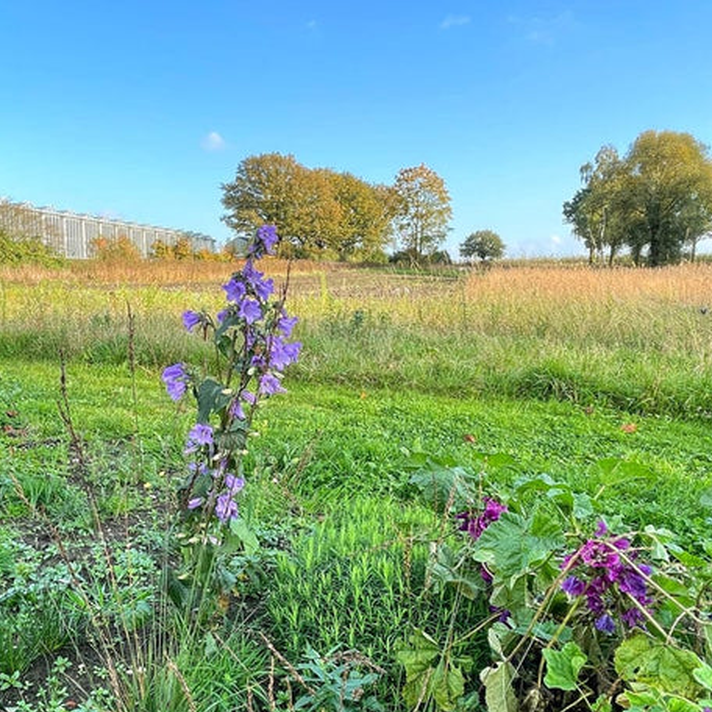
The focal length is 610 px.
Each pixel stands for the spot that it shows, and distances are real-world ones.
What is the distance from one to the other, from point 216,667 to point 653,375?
4843 mm

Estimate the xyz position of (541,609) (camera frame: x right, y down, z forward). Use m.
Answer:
(0.35, 0.50, 1.25)

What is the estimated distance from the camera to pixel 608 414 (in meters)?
4.95

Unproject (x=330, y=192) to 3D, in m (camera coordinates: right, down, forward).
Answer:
(-1.91, -10.42, 39.61)

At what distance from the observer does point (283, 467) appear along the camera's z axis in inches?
130

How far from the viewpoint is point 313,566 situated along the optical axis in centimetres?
201

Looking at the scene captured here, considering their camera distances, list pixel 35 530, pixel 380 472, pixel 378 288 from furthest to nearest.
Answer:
1. pixel 378 288
2. pixel 380 472
3. pixel 35 530

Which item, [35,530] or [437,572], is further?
[35,530]

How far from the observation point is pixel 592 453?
3855 millimetres

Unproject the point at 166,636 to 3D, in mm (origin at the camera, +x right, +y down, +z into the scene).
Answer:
(-533, 786, 1615)

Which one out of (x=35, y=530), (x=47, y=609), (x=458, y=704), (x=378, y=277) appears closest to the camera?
(x=458, y=704)

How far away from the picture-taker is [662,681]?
116 centimetres

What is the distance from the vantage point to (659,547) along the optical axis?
135cm

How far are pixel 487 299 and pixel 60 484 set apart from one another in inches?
287

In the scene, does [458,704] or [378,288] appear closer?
[458,704]

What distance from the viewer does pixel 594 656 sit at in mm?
1355

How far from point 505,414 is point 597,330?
3.47 m

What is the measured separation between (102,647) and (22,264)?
13992 millimetres

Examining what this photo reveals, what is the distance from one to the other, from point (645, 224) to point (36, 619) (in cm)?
3476

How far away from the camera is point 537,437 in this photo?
4.14 metres

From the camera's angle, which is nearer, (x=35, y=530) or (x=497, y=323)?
(x=35, y=530)

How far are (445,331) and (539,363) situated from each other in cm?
178

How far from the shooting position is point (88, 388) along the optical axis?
16.2ft
